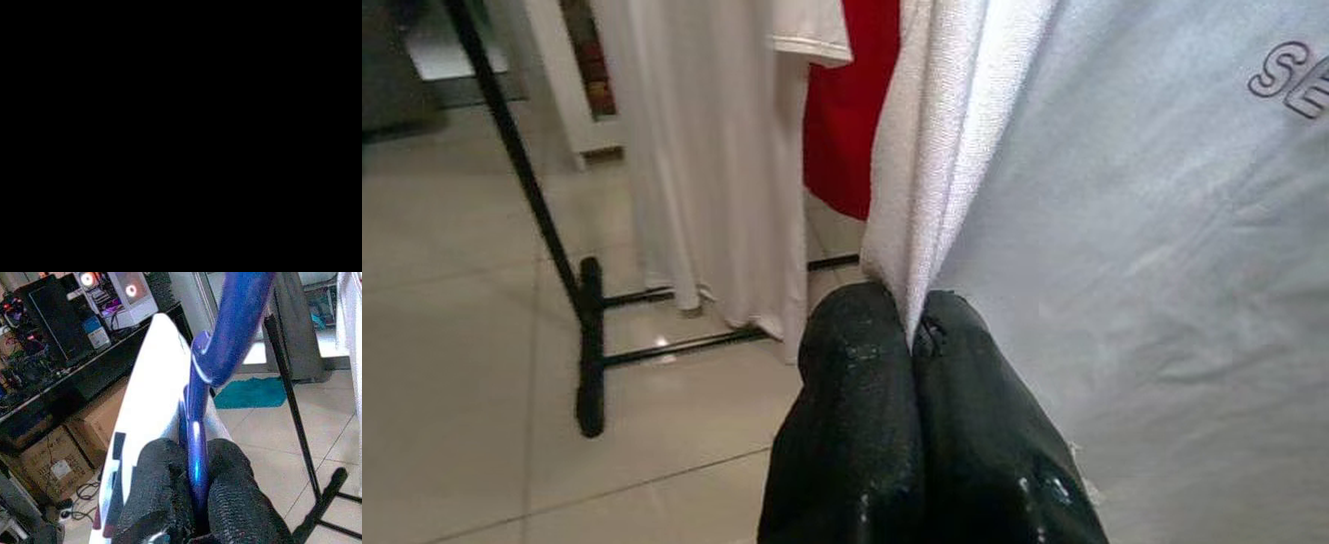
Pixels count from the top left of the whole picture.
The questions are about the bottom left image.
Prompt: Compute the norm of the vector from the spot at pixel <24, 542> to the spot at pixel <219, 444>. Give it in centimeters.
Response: Approximately 112.9 cm

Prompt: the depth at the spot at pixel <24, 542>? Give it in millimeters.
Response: Approximately 1002 mm

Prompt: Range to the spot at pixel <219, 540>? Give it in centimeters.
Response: Approximately 6.1 cm

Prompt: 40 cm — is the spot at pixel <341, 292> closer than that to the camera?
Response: No

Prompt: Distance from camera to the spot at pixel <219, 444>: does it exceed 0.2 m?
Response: No

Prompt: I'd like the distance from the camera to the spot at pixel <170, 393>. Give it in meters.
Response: Approximately 0.108 m

